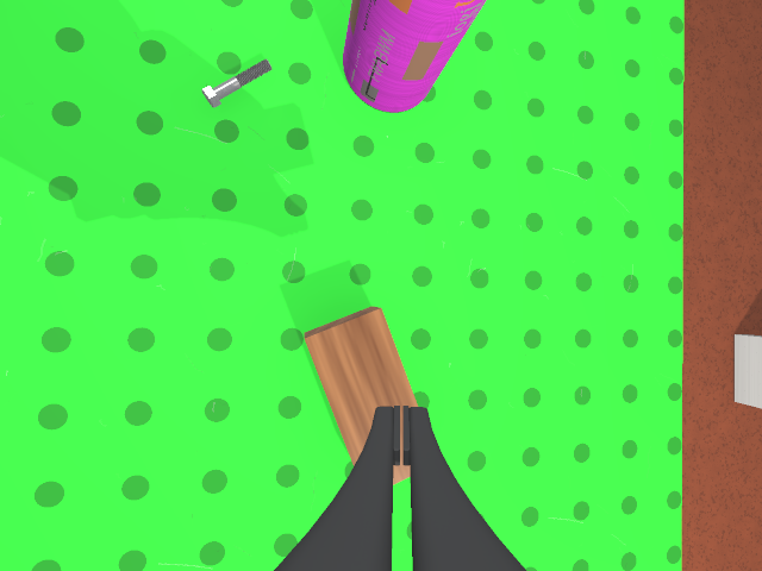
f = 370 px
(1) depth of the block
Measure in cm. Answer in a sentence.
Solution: The scene depth at the block is 18.0 centimetres.
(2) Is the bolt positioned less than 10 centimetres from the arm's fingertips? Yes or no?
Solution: no
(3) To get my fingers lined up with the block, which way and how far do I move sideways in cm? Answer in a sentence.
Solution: The sideways correction needed to align the end effector with the block is 1.9 centimetres left.
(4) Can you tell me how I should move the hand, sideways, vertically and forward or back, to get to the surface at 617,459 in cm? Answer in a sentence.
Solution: Along the gripper's own axes, the surface at 617,459 is offset from the fingertips by 14.5 centimetres right, 11.1 centimetres down and 7.5 centimetres forward.
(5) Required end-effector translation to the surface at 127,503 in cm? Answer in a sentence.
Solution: For the tool tip to get to the surface at 127,503, move it 13.3 centimetres left, 7.8 centimetres down and 1.1 centimetres forward.
